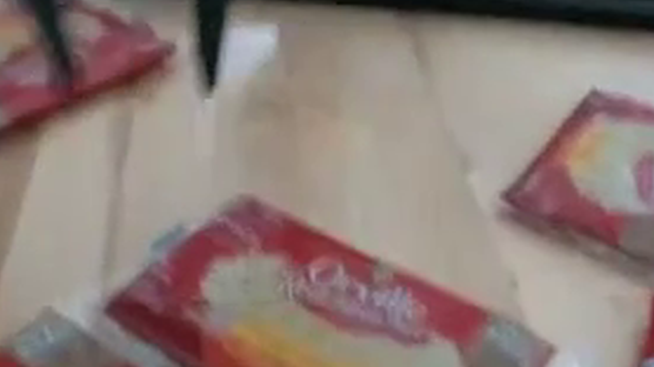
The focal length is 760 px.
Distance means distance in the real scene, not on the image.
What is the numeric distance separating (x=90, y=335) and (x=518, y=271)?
20.5cm

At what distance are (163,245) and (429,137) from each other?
185 mm

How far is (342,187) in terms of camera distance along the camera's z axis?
407 millimetres

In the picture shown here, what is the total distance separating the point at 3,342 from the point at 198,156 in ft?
0.514

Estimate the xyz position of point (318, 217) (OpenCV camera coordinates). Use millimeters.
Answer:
(-5, 18, 383)

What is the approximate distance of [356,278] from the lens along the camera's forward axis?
0.332 metres

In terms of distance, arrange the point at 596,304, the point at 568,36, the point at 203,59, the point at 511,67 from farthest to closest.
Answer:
1. the point at 568,36
2. the point at 511,67
3. the point at 596,304
4. the point at 203,59

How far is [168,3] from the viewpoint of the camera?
555 mm

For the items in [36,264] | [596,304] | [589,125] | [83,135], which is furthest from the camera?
[589,125]

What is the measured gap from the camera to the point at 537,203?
403mm

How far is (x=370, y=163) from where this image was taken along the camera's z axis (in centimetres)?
43.0

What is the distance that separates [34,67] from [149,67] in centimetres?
6.9

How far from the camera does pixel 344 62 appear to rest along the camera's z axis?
52.4cm

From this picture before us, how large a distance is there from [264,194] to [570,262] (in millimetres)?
156

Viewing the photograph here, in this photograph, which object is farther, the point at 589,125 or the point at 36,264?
the point at 589,125

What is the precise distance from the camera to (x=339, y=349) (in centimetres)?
29.3

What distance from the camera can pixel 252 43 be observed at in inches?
20.73

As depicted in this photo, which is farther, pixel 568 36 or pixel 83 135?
pixel 568 36

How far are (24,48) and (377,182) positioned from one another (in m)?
0.221

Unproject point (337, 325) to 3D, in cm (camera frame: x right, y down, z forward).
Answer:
(0.4, 5.8, 30.5)

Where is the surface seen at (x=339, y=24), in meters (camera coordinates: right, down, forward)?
(0.007, -0.113, 0.572)

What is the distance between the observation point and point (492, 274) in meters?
0.369
